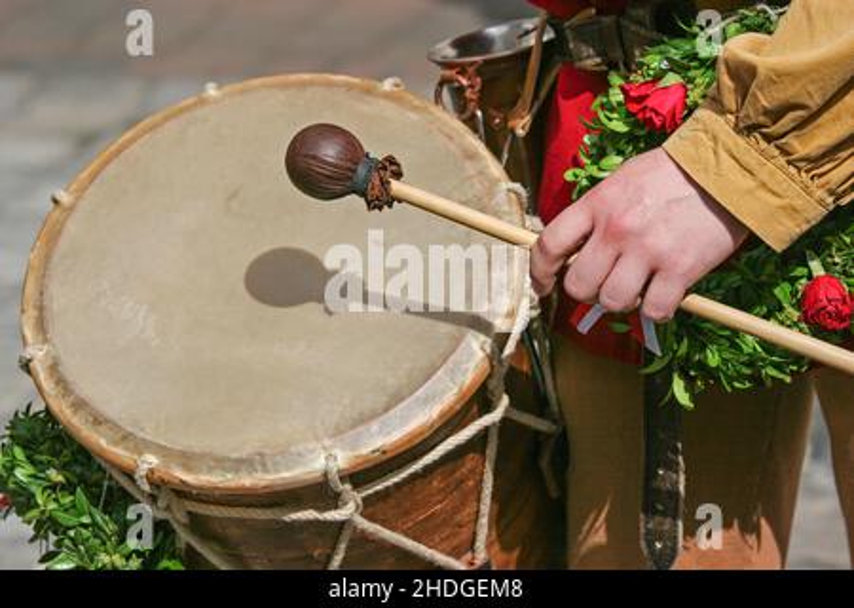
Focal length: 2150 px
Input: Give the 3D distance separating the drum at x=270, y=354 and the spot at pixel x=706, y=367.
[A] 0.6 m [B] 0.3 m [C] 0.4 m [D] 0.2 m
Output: B
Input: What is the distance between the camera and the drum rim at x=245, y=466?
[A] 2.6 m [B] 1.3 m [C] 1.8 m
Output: B
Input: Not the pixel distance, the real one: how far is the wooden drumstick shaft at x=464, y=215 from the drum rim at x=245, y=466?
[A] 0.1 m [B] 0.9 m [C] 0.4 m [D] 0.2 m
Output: D
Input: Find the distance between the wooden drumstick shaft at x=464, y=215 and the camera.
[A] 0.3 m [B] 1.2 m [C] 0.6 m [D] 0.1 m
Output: B
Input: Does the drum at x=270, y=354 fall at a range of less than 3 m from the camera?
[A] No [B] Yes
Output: B
